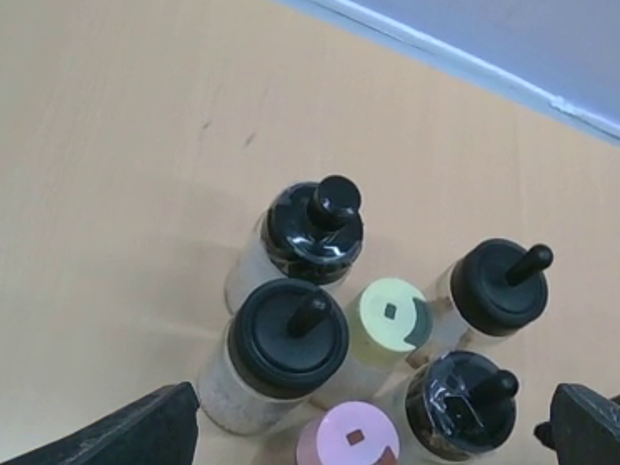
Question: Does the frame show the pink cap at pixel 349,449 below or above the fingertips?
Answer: below

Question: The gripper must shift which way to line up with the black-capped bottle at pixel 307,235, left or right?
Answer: left

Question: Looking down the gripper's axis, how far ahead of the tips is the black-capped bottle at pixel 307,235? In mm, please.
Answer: approximately 183 mm

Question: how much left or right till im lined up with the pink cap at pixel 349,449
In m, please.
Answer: left: 0.020 m

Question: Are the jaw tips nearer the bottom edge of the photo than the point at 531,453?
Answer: no

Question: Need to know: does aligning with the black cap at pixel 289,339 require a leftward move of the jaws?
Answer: yes

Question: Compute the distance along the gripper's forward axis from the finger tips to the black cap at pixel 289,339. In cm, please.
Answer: approximately 12.5 cm

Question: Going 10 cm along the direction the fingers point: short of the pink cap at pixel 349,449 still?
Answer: no

